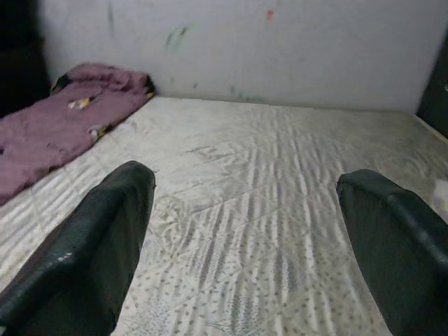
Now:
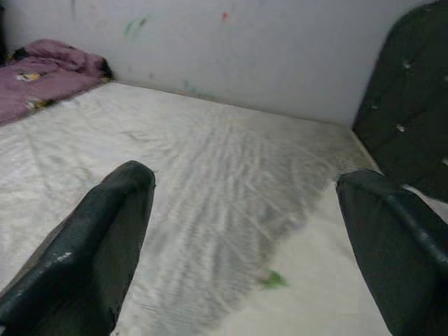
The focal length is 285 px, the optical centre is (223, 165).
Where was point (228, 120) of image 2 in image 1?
[287, 122]
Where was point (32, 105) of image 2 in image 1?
[95, 133]
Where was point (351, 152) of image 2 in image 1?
[430, 141]
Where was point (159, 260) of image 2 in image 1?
[296, 295]
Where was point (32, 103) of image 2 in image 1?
[95, 131]
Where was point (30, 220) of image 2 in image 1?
[147, 263]
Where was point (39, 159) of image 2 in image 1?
hidden
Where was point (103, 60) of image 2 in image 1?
[146, 76]
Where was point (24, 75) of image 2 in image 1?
[75, 102]
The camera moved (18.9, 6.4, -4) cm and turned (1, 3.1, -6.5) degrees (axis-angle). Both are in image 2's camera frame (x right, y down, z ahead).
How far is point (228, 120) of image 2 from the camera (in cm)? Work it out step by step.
Same point in image 1: (287, 122)
Lens distortion: small
With the camera's turn undone = (287, 122) rotated by (-1, -3.1, 6.5) degrees = (275, 134)
Shift in x = 275 − 228 = 47 px
Pixels from centre = 275 − 223 = 52 px
Depth = (focal length × move right − pixels from centre × move ahead) ÷ shift = (285 × 18.9 − 52 × (-4)) ÷ 47 = (5386.5 − (-208)) ÷ 47 = 5594.5 ÷ 47 = 119.0 cm
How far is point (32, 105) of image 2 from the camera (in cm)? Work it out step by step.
Same point in image 1: (95, 133)
Lens distortion: small
With the camera's turn undone = (95, 133) rotated by (-1, -3.1, 6.5) degrees = (81, 122)
Shift in x = 81 − 32 = 49 px
Pixels from centre = 81 − 223 = -142 px
Depth = (focal length × move right − pixels from centre × move ahead) ÷ shift = (285 × 18.9 − (-142) × (-4)) ÷ 49 = (5386.5 − 568) ÷ 49 = 4818.5 ÷ 49 = 98.3 cm
